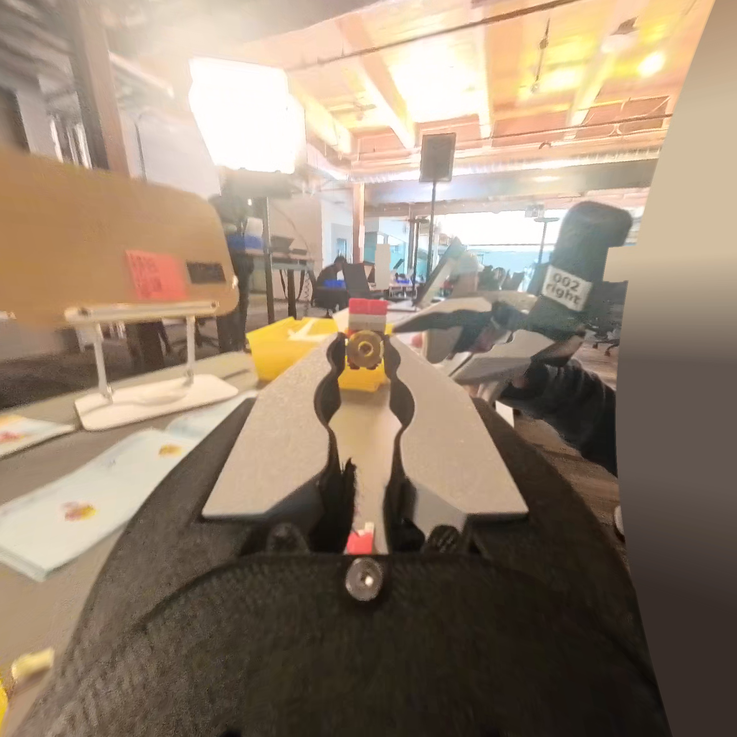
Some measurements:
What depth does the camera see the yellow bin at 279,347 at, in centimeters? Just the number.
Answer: 62.8
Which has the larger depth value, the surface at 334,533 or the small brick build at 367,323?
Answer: surface at 334,533
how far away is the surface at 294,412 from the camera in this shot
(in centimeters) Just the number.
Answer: 8.9
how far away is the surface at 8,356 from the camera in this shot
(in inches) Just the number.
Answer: 116.8
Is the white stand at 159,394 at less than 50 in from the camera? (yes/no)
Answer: yes
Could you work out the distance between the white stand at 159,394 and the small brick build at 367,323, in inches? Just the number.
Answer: 22.3
